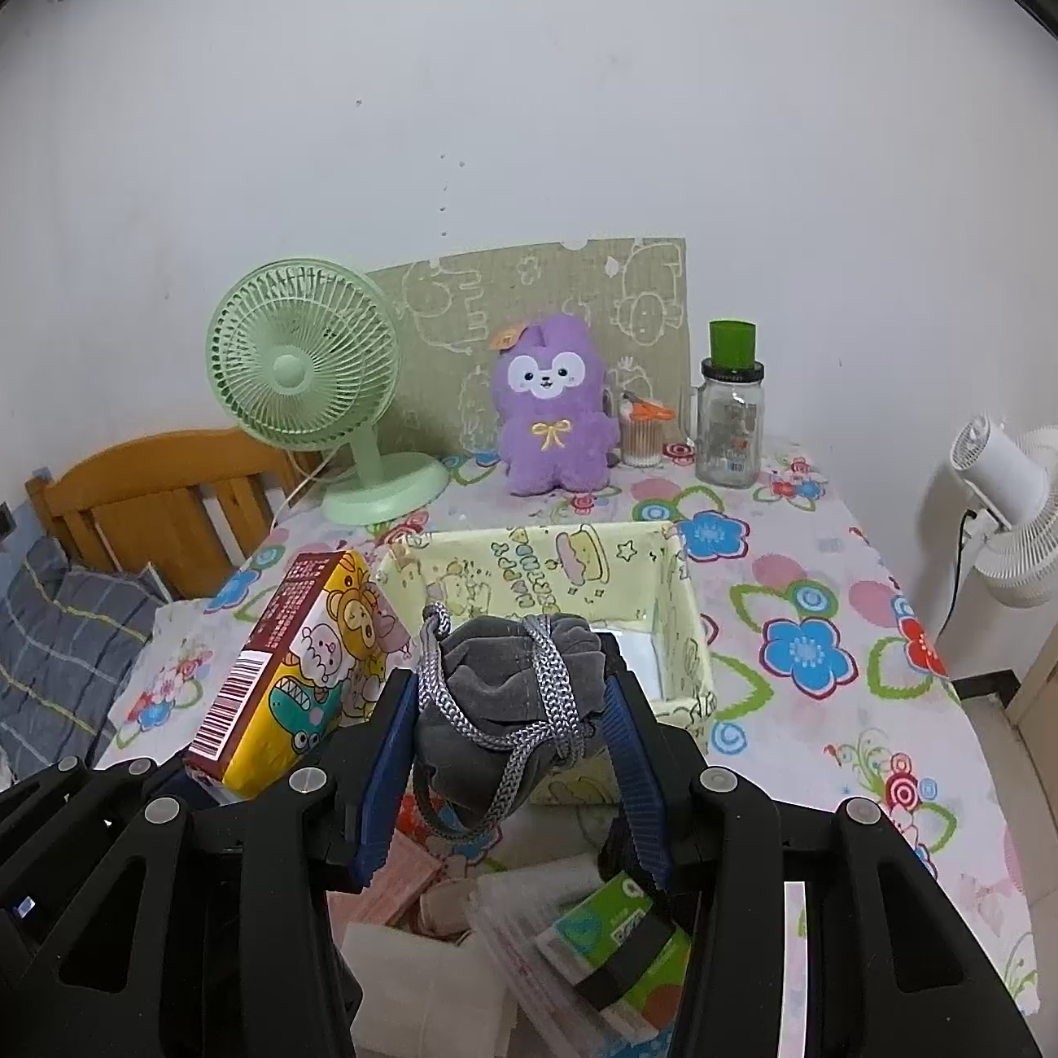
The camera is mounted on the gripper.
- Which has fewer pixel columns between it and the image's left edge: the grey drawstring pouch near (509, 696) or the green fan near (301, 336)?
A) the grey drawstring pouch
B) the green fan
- B
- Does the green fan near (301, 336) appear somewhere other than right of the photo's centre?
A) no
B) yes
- B
